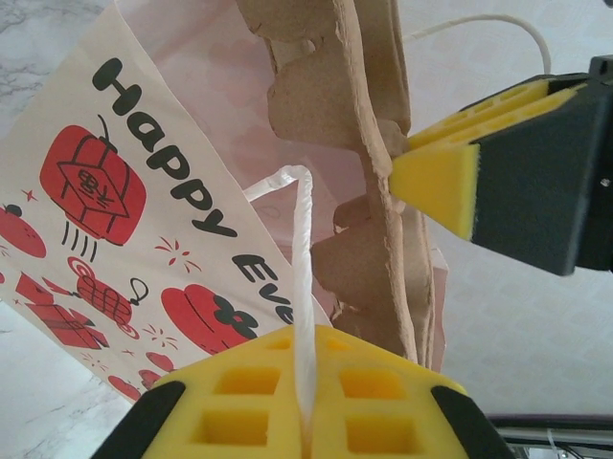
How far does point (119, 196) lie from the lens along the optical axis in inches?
6.08

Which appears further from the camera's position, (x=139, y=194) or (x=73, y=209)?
(x=73, y=209)

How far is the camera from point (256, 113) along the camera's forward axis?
241mm

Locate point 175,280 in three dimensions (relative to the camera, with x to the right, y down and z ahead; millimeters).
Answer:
(-61, 25, 176)

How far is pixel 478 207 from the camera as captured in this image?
12.9 centimetres

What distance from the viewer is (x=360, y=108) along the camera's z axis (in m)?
0.115

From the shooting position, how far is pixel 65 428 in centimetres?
28.1

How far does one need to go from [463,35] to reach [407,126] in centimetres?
36.1

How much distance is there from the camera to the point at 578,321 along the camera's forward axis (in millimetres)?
541

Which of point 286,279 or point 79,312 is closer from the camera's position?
point 286,279

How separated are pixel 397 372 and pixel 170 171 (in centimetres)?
10.6

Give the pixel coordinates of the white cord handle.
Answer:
(302, 248)

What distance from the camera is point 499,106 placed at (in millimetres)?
154

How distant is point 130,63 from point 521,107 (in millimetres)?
140

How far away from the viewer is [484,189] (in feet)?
0.410

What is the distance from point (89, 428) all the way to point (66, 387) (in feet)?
0.125

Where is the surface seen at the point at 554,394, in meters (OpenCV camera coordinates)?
(0.409, 0.274, 0.610)

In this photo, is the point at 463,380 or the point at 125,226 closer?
the point at 125,226
